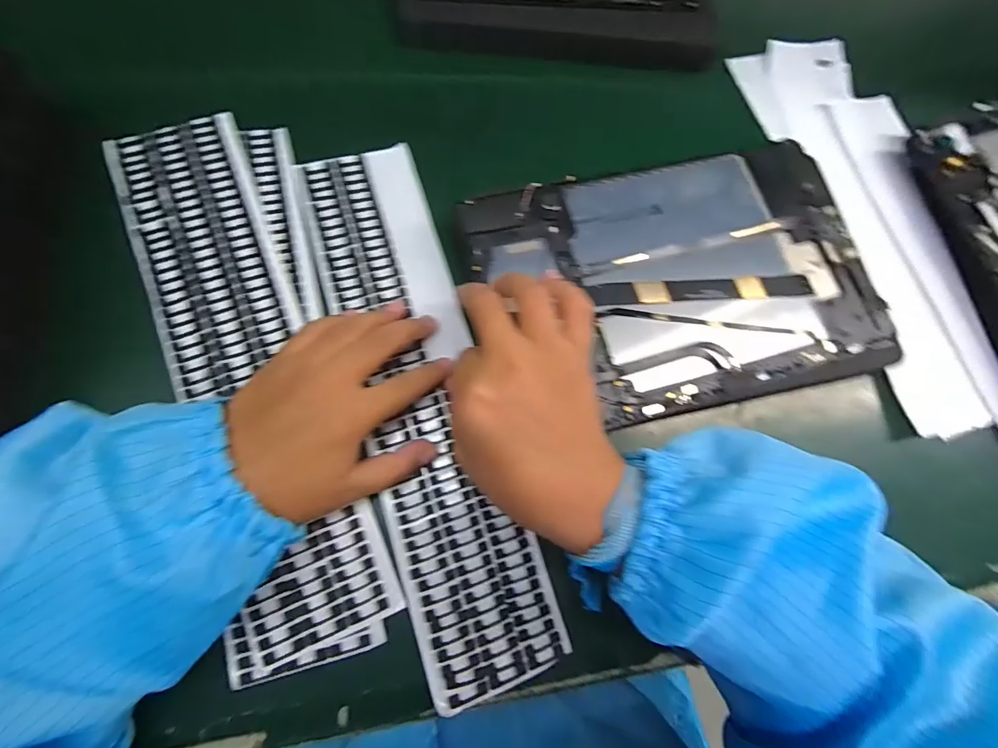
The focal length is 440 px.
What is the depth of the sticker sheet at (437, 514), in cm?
25.1
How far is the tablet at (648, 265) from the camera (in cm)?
26.1
